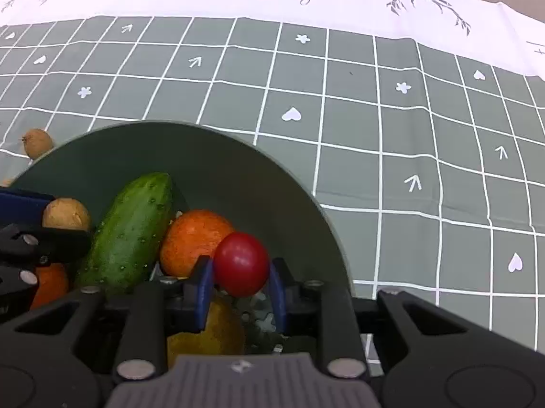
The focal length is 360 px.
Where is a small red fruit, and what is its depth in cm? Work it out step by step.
Location: (241, 259)
Endpoints: (240, 232), (240, 297)
Span in pixels = 297 - 232 = 65 px
Physical span ~ 2.8 cm
Distance from the camera = focal length * physical span / span in pixels = 360 * 2.8 / 65 = 15.5 cm
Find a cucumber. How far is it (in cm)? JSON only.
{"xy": [129, 235], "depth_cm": 18.2}
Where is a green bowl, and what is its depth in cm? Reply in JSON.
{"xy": [217, 172], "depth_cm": 19.1}
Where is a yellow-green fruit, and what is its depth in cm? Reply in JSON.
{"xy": [222, 336], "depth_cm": 15.5}
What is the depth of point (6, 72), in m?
0.344
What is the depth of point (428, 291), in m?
0.205
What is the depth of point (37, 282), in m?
0.110
